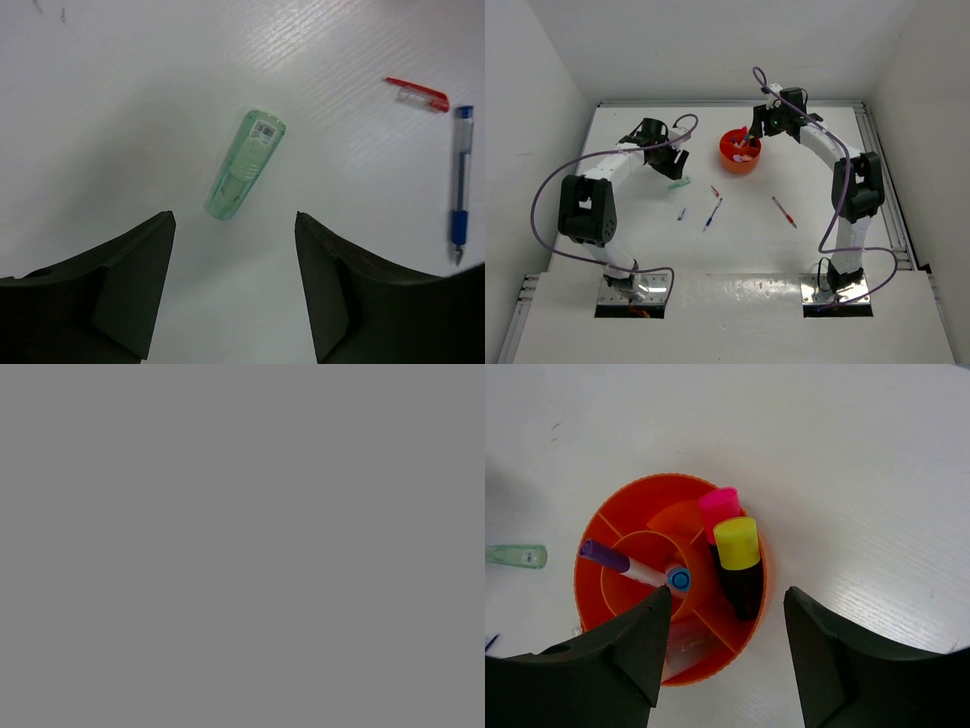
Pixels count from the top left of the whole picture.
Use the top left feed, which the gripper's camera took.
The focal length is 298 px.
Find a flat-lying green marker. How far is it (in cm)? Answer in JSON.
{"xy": [246, 163], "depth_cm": 20.6}
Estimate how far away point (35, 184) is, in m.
0.21
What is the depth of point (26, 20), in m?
0.18
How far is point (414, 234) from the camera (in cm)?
24.7
